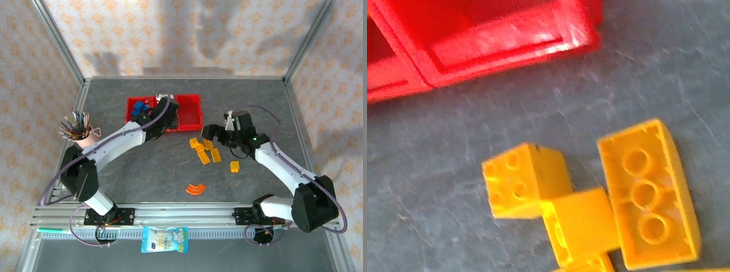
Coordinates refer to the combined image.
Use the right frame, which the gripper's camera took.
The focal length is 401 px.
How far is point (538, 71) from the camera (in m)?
0.252
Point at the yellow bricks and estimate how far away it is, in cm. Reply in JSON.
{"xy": [648, 193], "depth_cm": 18.6}
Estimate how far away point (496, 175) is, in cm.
21.3
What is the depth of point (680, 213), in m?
0.177
